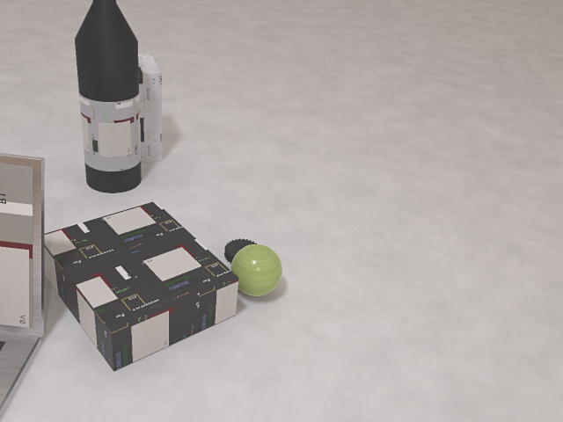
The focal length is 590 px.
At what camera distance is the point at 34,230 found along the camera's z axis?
0.62 meters

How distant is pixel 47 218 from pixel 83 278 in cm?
23.9

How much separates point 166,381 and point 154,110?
50.8 cm

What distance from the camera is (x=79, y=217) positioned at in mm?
874

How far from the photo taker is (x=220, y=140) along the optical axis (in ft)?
3.75

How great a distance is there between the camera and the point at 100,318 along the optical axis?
62.1 centimetres

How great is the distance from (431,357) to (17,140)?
80.0 centimetres

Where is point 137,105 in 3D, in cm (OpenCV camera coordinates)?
(-21.9, -16.2, 89.9)

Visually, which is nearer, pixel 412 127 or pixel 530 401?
pixel 530 401

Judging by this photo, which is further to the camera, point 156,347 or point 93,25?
point 93,25

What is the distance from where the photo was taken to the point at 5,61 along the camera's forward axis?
137.1 cm

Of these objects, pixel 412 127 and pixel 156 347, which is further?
pixel 412 127

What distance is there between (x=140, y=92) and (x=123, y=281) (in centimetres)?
40.5

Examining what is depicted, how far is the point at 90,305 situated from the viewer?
637mm

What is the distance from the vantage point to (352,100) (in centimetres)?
139.3

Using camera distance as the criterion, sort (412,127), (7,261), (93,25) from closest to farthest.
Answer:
(7,261), (93,25), (412,127)

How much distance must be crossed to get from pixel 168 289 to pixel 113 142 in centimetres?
32.4

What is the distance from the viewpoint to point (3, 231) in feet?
2.04

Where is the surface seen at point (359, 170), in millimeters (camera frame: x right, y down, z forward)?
(144, -74, 1094)

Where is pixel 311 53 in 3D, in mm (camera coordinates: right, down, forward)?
(86, -448, 1673)

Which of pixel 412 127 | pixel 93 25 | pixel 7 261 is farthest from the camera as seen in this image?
pixel 412 127

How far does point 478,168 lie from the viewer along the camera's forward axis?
1156 mm

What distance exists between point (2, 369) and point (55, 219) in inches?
11.79
